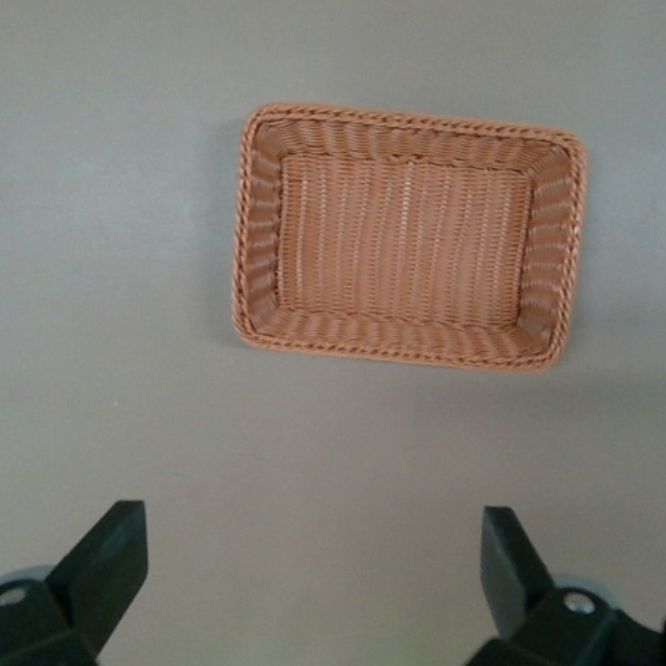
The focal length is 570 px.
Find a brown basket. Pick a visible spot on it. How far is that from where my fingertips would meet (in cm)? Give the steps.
Where the fingertips would meet: at (315, 537), depth ≈ 16.4 cm
Brown basket: at (413, 237), depth ≈ 63.2 cm
Forward = object depth - fingertip depth = 63.2 - 16.4 = 46.8 cm
Right of the fingertips ≈ 7.9 cm
Down from the fingertips ≈ -15.5 cm
Total distance = √(forward² + right² + down²) = √(46.8² + 7.9² + (-15.5)²) = 49.9 cm
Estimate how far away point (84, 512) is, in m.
0.677
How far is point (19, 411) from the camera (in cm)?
66.2
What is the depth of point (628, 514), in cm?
67.3
